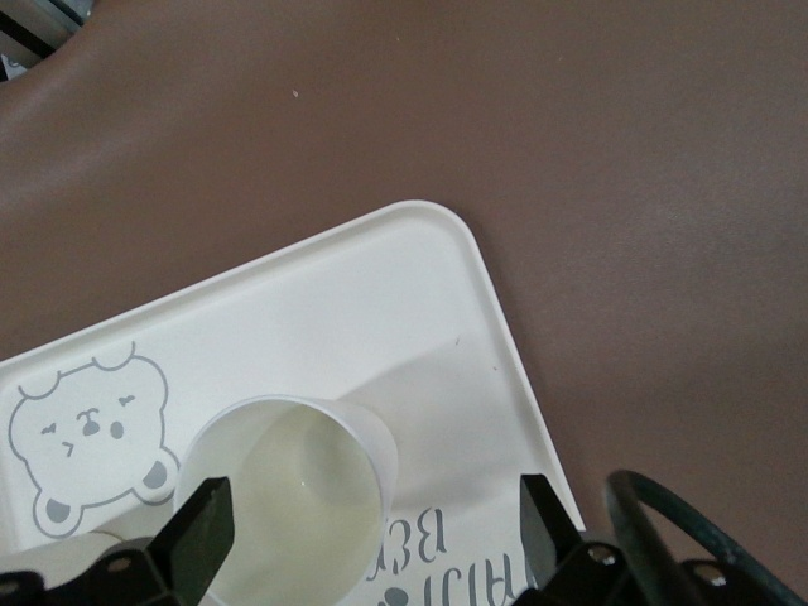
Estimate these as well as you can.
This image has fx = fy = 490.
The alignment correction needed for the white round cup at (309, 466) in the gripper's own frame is 3.8cm to the left and 3.2cm down.
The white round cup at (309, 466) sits 9.6cm from the gripper's fingertips.
